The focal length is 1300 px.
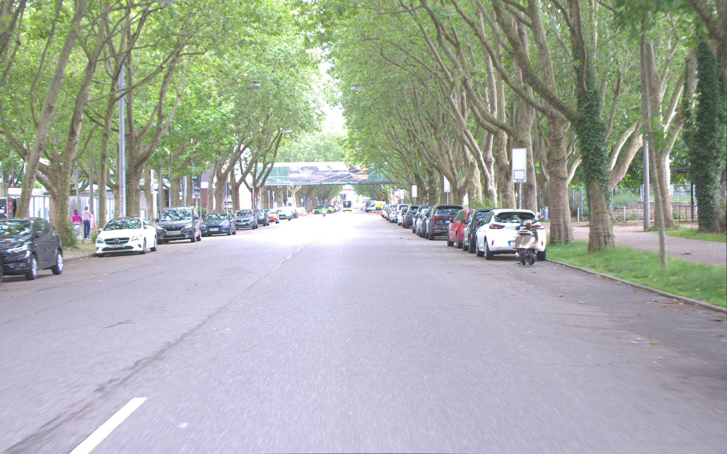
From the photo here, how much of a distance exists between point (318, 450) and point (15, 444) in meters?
1.97

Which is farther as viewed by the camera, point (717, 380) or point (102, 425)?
point (717, 380)

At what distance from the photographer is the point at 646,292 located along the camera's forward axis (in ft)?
78.3

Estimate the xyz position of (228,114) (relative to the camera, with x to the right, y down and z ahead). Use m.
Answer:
(-7.97, -6.48, 78.21)

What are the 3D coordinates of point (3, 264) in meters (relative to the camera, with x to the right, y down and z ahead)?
(-7.52, 0.88, 27.25)

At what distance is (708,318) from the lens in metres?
18.4

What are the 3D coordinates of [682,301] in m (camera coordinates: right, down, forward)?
(5.33, 1.31, 21.53)

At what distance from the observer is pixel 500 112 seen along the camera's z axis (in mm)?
60515

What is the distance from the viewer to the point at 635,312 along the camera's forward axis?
19184 millimetres

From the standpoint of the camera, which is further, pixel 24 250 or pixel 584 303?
pixel 24 250

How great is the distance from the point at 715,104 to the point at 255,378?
42.6 meters

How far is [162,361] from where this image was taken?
12.5 metres

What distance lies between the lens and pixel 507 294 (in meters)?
22.7

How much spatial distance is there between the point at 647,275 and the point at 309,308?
35.0ft

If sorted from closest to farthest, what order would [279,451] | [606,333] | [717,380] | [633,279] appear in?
[279,451] → [717,380] → [606,333] → [633,279]

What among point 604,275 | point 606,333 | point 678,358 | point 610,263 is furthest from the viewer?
point 610,263

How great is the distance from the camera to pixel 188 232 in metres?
60.9

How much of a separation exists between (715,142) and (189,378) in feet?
141

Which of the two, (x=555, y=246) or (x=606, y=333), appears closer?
(x=606, y=333)

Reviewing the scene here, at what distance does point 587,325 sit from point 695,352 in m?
3.23

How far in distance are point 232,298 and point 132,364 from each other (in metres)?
8.84

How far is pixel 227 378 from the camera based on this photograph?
11335 mm

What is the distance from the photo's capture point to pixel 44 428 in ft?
29.1
